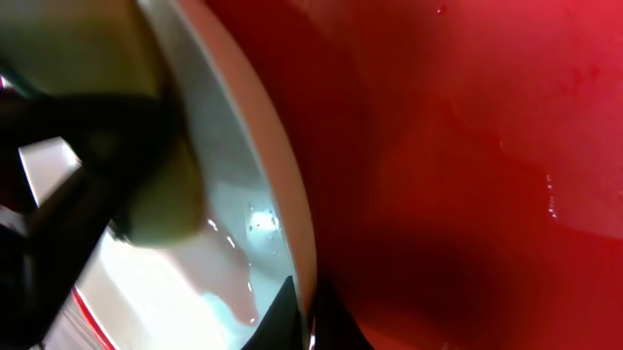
Operator: Which one is more in the foreground, pixel 434,50 or pixel 177,93?
Robot: Pixel 434,50 is closer to the camera.
Operator: camera to pixel 592,202 distance pls
(in cm)
Robot: That's 5.5 centimetres.
Operator: What is the distance between the camera and pixel 525,177? (in cm)
Robot: Depth: 5.9 centimetres.
Operator: Distance of pixel 440,273 from the lens? (in cm)
Robot: Estimated at 7.5 centimetres.
Operator: Give me the depth of pixel 28,271. (in cm)
Robot: It's 8.1 centimetres away.
Operator: Where along the depth axis is pixel 186,193, counting from the camera? (in cm)
Robot: 11.1 centimetres or so.
